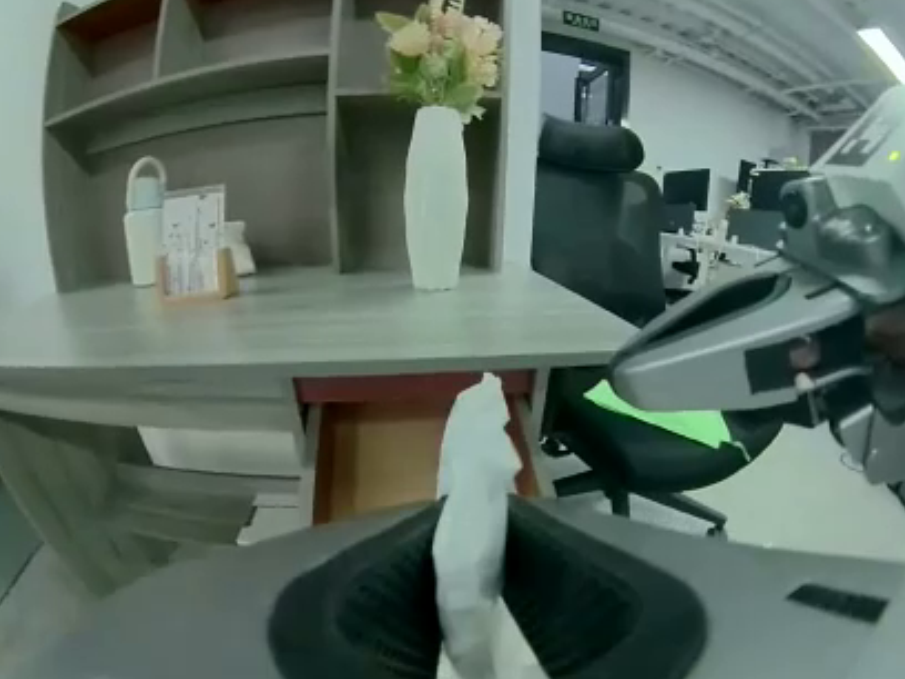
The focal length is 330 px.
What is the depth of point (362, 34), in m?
0.460
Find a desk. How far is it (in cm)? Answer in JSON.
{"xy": [273, 345], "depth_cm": 22.4}
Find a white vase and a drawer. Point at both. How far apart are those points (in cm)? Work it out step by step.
White vase: at (438, 194), depth ≈ 35.8 cm
Drawer: at (393, 455), depth ≈ 30.5 cm
Offset across the image ≈ 27.6 cm
Depth offset = 35.8 - 30.5 = 5.3 cm
Total distance = √(offset across the image² + depth offset²) = √(27.6² + 5.3²) = 28.1 cm
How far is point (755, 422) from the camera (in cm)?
54.8
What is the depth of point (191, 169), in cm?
49.2
